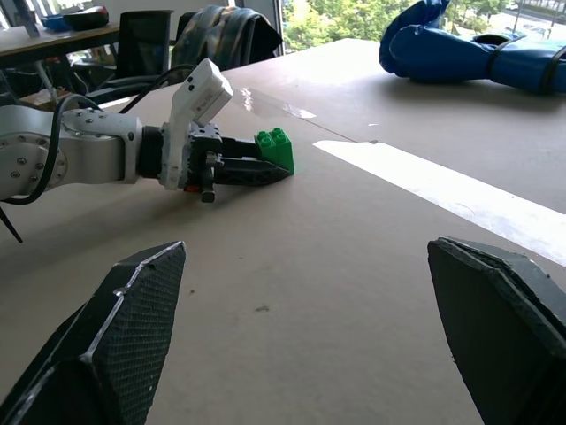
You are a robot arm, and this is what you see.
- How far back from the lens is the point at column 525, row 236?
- 25.1 centimeters
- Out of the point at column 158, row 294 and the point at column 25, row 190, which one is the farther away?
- the point at column 25, row 190
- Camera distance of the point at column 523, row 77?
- 44.5 centimeters
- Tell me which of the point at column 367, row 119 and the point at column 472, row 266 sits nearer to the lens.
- the point at column 472, row 266
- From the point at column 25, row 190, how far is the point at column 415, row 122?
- 40.9 centimeters
